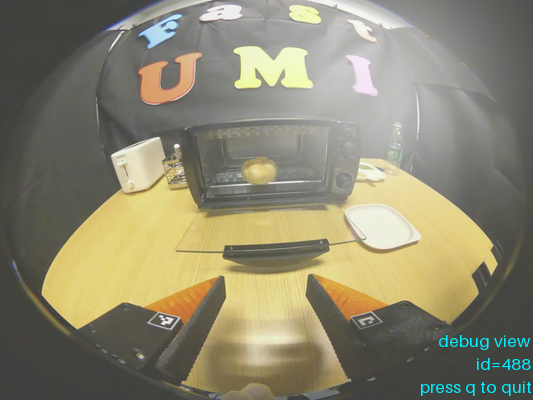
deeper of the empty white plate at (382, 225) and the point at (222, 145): point at (222, 145)
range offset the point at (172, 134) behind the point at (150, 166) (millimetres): 140
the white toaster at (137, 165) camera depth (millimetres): 402
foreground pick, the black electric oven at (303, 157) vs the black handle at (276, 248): black handle
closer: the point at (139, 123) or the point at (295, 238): point at (295, 238)
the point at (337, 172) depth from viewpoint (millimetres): 316
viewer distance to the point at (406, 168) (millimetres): 693
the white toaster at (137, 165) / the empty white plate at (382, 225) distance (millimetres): 625
